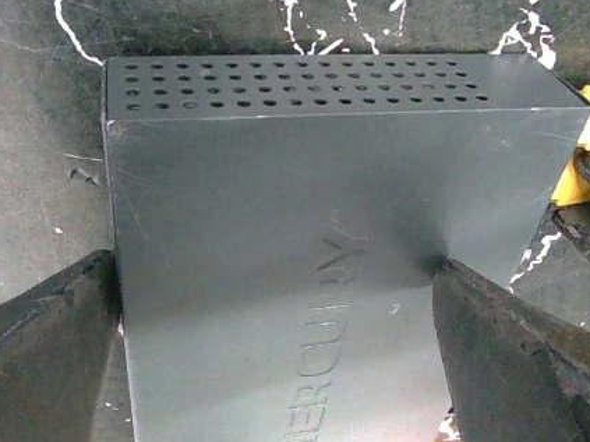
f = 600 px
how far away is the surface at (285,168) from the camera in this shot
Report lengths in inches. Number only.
4.6

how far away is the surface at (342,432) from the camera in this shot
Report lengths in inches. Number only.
7.7

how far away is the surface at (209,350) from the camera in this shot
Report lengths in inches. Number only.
6.0

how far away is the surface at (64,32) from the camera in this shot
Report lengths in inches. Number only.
4.7

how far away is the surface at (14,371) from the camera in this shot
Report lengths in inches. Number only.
3.5

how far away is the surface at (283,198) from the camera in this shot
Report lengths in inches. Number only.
4.8

